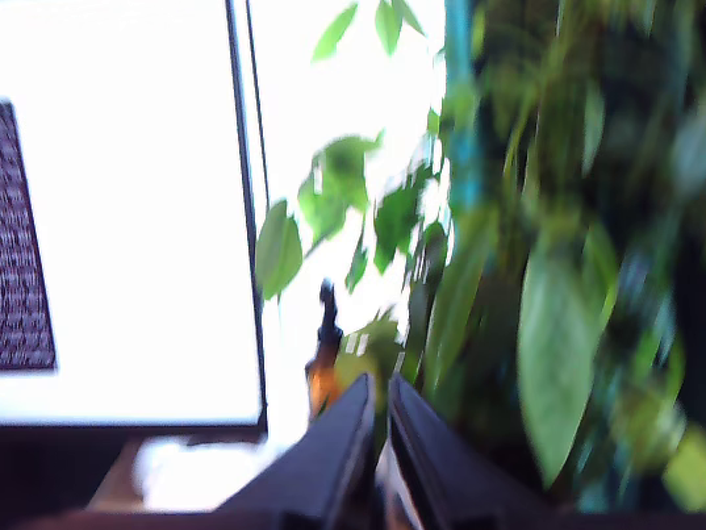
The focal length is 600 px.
Along the camera's viewing axis, pixel <229, 301> is 444 millimeters out.
Along the camera's viewing axis, pixel <100, 184> is 423 millimeters out.
Along the camera's viewing axis, pixel <54, 101> is 409 millimeters out.
Along the camera's viewing axis, pixel <693, 276> is 403 millimeters out.
Along the camera's viewing axis, pixel <630, 304> is 403 millimeters out.
Along the camera's viewing axis, pixel <229, 470> is 520 millimeters out.
The distance from the camera to pixel <333, 392> is 553 millimeters.
